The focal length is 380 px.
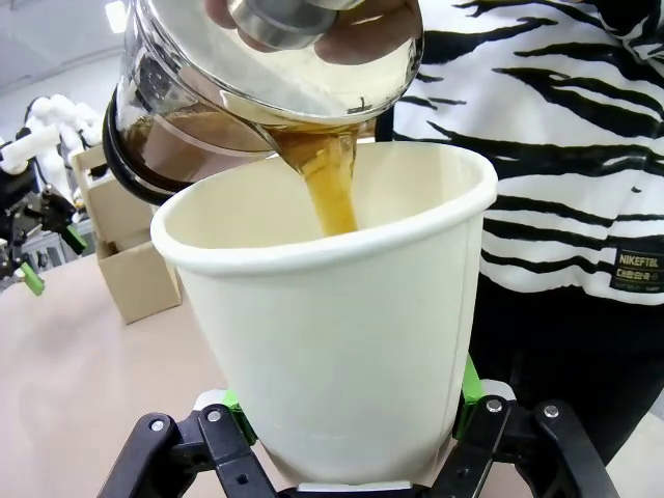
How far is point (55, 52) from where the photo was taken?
370.6cm

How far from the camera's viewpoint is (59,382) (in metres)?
0.33

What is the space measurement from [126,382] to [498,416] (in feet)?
1.16

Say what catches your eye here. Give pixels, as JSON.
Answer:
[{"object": "metal band", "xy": [240, 93]}]

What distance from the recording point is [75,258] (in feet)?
5.82

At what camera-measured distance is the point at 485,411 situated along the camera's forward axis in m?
0.09

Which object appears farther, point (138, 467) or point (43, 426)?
point (43, 426)

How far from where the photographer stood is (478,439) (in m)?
0.08

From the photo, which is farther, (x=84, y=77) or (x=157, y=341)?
(x=84, y=77)

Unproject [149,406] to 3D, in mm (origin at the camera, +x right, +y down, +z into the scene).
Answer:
(-163, 133, 292)

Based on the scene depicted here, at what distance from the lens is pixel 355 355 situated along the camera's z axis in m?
0.07

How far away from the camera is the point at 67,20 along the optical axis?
313.0 cm

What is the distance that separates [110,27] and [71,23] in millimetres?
637

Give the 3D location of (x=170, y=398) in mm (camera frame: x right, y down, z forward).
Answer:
(-144, 126, 301)

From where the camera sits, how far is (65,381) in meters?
0.33

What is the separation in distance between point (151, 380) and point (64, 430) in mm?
106

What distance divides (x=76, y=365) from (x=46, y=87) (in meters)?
6.27

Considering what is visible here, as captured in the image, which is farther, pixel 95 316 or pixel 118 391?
pixel 95 316
